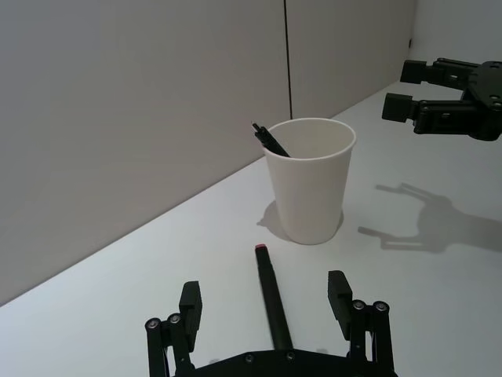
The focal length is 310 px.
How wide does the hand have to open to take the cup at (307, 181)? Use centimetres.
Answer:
Something like 7.3 centimetres.
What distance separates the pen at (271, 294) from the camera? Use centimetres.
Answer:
Its depth is about 26.5 centimetres.
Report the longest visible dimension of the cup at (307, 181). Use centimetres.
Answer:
12.7 centimetres, roughly.
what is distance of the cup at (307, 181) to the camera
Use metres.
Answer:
Somewhere near 0.267 metres.
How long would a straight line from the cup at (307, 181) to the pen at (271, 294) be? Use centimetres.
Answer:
Roughly 10.3 centimetres in a straight line.
